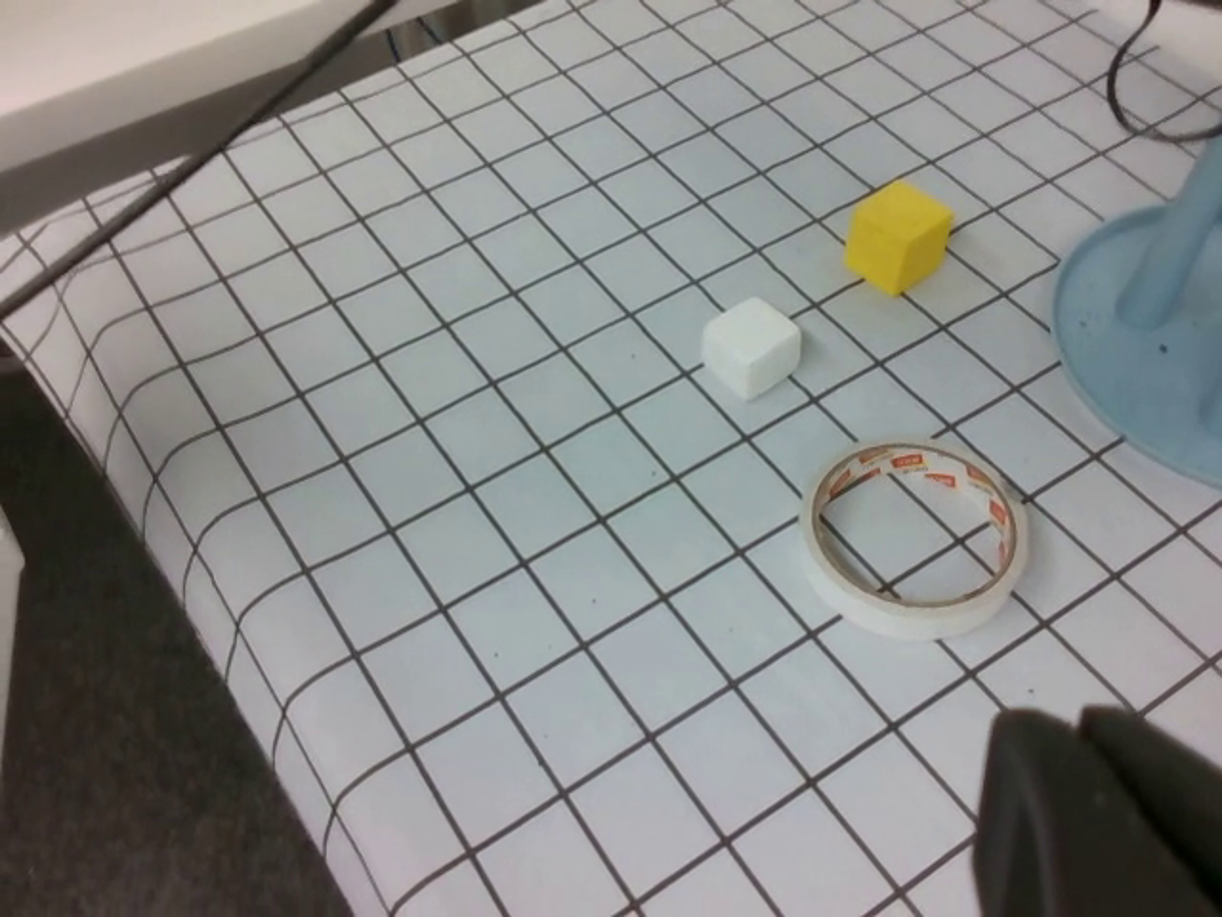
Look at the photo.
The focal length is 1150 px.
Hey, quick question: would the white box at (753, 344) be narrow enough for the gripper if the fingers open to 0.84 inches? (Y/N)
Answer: N
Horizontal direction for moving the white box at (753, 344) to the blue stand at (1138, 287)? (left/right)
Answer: Right
